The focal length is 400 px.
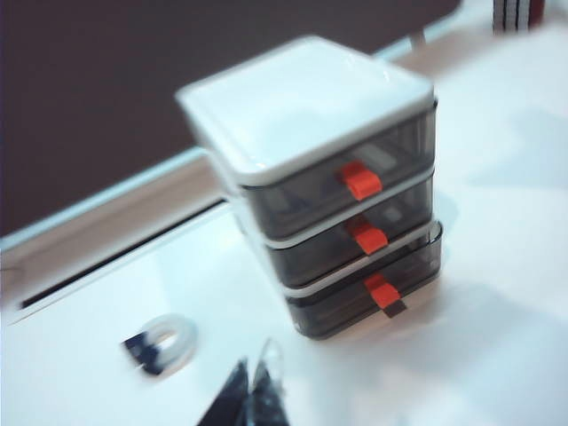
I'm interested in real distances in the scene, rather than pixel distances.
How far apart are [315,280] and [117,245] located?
0.950ft

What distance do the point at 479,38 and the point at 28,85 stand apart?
0.662m

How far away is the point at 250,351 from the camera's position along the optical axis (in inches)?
12.61

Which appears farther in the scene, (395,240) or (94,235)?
(94,235)

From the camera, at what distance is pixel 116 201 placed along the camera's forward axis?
21.24 inches

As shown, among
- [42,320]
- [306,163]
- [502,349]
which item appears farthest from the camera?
[42,320]

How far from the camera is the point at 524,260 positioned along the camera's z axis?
324mm

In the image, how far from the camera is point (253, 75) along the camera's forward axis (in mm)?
320

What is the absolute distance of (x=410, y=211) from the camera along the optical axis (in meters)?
0.280

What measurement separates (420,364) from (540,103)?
0.376 metres

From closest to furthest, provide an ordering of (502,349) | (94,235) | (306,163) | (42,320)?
(306,163), (502,349), (42,320), (94,235)

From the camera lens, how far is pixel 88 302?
408 millimetres

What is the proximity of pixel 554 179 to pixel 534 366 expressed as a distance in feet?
0.662

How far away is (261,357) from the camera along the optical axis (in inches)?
12.36

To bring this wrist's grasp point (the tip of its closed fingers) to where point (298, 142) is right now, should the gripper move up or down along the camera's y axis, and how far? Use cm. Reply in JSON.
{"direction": "up", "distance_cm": 7.8}

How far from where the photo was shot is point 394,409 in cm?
26.2

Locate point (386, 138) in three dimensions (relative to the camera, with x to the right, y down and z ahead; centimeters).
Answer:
(5.6, -4.5, 23.8)

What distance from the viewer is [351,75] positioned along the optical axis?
0.273m

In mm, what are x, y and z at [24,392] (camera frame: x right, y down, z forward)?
(-226, 151, 340)

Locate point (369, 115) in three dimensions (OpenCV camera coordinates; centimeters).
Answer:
(4.4, -5.5, 22.7)

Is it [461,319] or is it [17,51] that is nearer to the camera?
[461,319]

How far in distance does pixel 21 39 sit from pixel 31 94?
0.060 m

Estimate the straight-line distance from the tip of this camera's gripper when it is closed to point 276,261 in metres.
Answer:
0.171

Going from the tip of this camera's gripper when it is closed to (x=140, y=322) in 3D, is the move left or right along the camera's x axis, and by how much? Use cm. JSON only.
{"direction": "left", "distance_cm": 12.9}

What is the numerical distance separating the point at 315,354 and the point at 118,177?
0.392 meters

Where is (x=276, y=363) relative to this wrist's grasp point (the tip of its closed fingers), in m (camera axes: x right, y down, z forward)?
(-0.002, 0.076, 0.212)

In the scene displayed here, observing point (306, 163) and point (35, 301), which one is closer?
point (306, 163)
